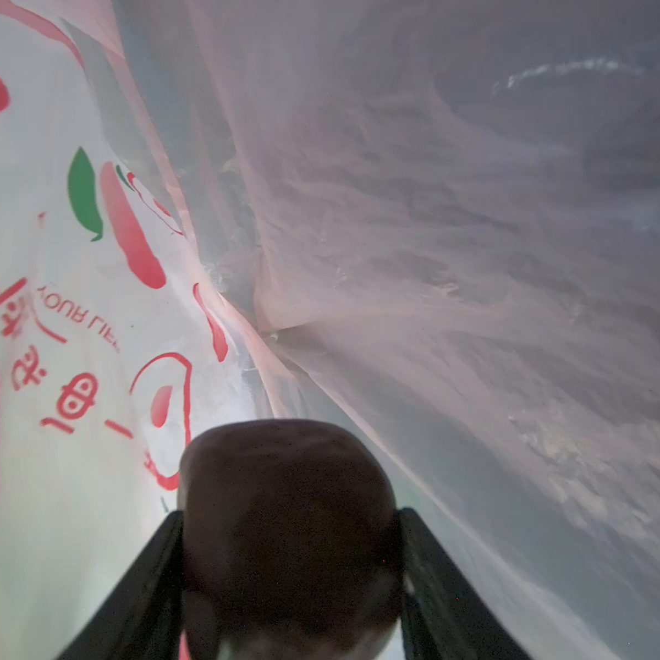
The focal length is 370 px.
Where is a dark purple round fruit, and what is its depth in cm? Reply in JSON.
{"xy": [290, 549], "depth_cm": 7.1}
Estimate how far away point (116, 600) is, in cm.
6.6
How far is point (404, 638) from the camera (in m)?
0.083
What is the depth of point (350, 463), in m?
0.084
